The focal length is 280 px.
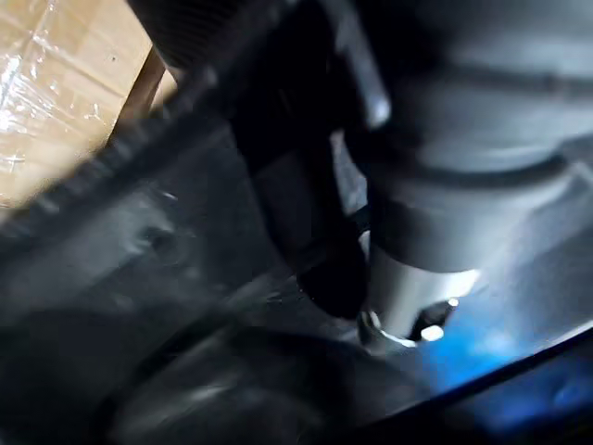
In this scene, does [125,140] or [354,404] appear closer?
[125,140]

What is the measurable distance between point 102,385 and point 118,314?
0.106 feet

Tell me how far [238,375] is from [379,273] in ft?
0.258

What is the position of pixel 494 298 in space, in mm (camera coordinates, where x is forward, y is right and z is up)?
(103, 70, -25)

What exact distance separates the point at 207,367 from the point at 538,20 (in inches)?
5.45

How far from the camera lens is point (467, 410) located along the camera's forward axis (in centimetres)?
12.9

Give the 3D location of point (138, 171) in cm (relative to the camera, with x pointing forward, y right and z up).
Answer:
(9.3, -5.5, 2.0)

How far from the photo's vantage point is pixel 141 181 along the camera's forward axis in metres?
0.098

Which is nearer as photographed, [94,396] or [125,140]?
[125,140]

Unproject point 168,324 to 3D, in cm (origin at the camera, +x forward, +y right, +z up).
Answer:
(11.8, -5.7, -3.9)

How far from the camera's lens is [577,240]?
0.104 meters

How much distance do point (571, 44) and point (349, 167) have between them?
0.195 feet

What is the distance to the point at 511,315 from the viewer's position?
4.21 inches

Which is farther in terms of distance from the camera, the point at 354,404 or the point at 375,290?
the point at 354,404

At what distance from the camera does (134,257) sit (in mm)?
111

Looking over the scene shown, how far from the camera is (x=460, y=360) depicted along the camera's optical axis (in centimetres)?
11.2

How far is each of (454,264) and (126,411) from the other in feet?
0.474

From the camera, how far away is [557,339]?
4.60 inches

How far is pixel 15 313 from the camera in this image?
92mm

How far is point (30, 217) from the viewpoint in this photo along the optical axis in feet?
0.288

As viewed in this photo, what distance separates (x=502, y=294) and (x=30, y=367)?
172 mm
